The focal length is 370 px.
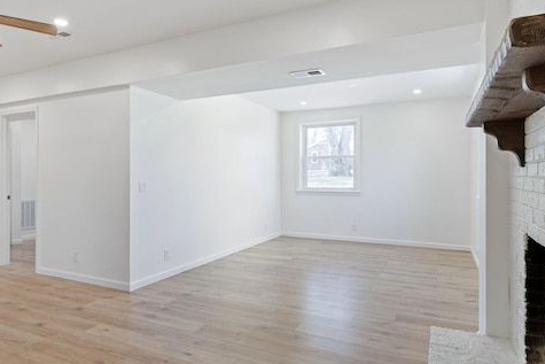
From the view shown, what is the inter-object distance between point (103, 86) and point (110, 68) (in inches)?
8.9

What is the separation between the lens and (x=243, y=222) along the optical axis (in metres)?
6.37

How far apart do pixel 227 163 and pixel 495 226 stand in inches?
156

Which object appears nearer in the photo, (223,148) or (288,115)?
(223,148)

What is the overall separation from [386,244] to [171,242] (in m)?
4.02

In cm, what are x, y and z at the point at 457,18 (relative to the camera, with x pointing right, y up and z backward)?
(127, 113, -264)

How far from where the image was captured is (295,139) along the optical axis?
770 centimetres

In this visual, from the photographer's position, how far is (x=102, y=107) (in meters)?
4.17

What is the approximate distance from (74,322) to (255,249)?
3.48m

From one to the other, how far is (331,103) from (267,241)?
2814 millimetres

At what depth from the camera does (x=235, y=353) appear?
8.61 feet

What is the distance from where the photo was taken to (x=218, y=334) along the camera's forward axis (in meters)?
2.93

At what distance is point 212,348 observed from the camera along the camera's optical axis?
269 cm

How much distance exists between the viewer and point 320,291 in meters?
4.06

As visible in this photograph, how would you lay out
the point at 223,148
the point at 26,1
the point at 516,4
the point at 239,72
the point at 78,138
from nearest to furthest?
the point at 516,4
the point at 26,1
the point at 239,72
the point at 78,138
the point at 223,148

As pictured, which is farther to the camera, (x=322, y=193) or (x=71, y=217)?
(x=322, y=193)

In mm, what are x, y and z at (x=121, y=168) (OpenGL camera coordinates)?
(-1705, 156, -4056)

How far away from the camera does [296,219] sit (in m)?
7.69

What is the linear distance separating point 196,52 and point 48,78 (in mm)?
2260

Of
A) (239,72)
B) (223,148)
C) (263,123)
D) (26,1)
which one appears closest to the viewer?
(26,1)

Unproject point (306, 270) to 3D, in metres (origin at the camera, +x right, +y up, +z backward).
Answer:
(0.45, -1.17, -4.97)

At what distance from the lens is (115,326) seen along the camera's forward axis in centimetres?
304

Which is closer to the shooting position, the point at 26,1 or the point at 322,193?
the point at 26,1
